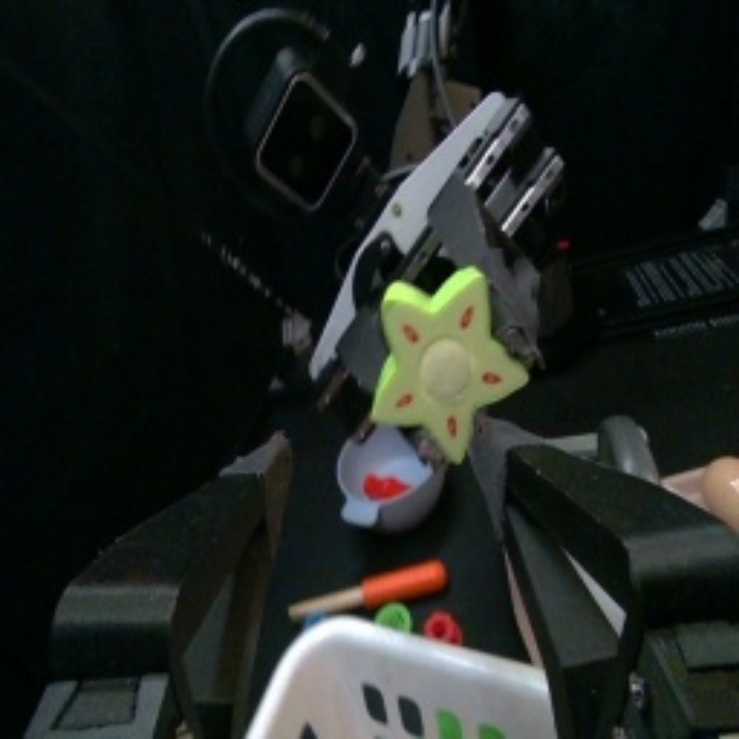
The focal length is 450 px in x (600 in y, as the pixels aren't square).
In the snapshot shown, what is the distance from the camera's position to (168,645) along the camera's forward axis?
0.069 m

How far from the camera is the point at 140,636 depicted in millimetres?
69

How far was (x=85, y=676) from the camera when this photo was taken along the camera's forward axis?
6.9 centimetres

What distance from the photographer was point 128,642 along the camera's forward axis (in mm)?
69

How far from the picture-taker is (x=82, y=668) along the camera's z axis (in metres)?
0.069

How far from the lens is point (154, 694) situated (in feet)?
0.224

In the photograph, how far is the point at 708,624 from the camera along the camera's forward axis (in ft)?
0.237
